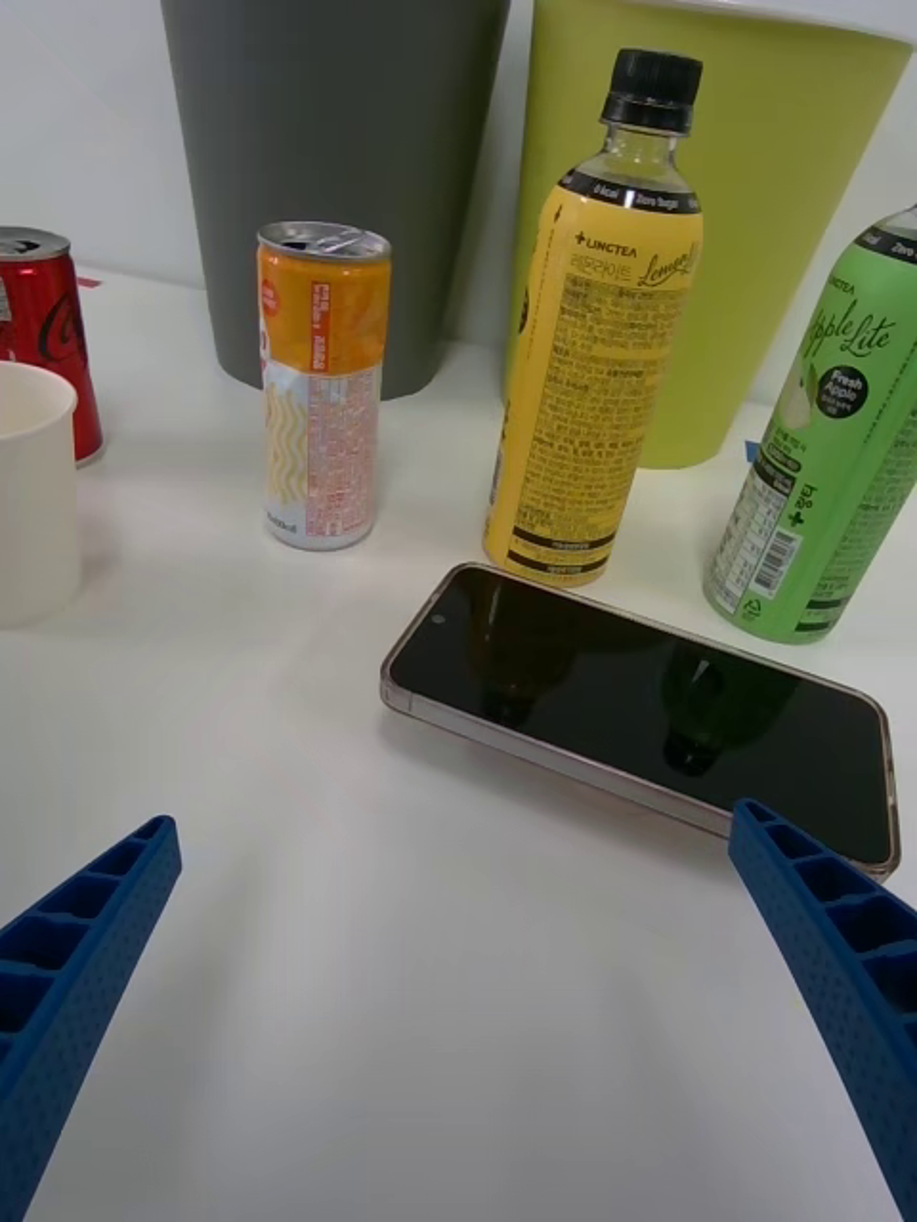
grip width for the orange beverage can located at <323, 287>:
4.8 cm
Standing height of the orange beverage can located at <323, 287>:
13.2 cm
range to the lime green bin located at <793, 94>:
34.7 cm
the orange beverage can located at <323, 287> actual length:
13.8 cm
